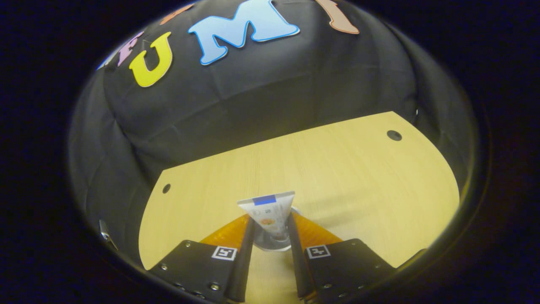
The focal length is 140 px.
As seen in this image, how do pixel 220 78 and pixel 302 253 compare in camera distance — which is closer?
pixel 302 253

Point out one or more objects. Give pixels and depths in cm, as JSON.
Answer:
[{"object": "toothpaste", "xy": [268, 217], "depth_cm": 11.1}]

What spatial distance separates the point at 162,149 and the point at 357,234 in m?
0.761

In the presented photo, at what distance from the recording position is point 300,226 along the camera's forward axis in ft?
0.345

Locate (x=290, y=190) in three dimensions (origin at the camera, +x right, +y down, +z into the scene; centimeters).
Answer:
(4.0, 8.1, 26.8)

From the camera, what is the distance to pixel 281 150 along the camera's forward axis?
37.2 cm

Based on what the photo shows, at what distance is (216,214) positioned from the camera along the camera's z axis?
263 mm

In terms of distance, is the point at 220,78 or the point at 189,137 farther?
the point at 189,137

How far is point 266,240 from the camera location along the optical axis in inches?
4.93

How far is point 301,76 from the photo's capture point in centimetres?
32.3

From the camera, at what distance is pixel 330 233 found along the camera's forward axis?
0.086m

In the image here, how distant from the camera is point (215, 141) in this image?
47.4 centimetres

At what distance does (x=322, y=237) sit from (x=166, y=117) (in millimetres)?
606

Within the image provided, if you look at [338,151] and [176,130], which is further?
[176,130]

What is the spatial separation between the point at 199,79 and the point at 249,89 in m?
0.177

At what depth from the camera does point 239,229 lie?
0.101 m

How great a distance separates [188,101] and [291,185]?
44.0cm

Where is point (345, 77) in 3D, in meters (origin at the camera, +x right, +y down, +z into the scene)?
(0.240, -0.285, 0.312)
